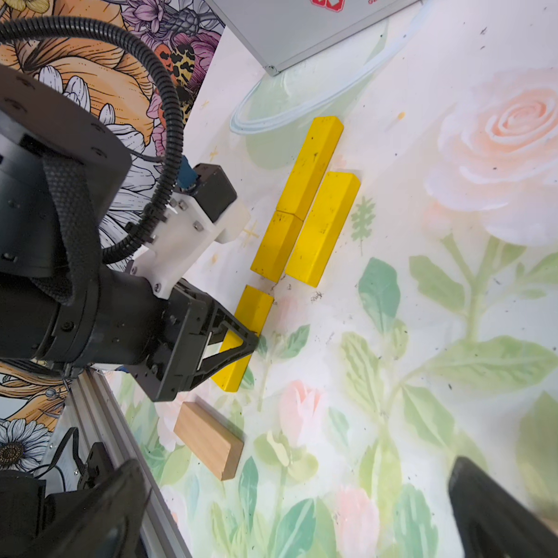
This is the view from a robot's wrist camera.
Looking at this frame, should the TCP go left to align with the wood block near (209,438)? -> Yes.
Estimate how far the yellow block near (336,196) sits to the left or right of the gripper tips. [inches] -> Right 1.2 inches.
How far must you still advance to be level with the yellow block near (336,196) (inches)? -> 7.9 inches.
